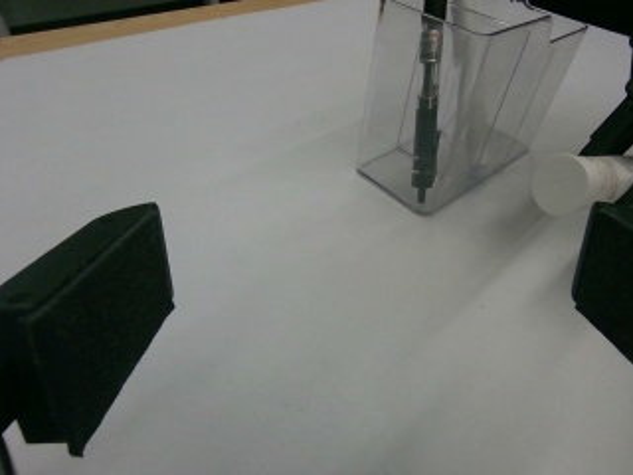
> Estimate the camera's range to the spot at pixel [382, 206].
approximately 25.0 centimetres
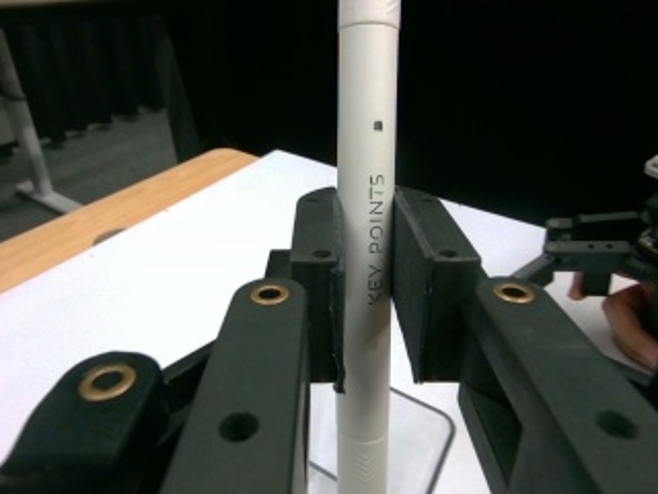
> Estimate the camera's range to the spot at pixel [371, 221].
approximately 9.9 centimetres
